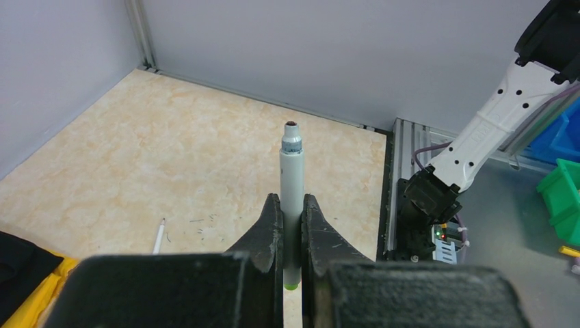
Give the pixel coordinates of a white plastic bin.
I can't find the white plastic bin in this picture.

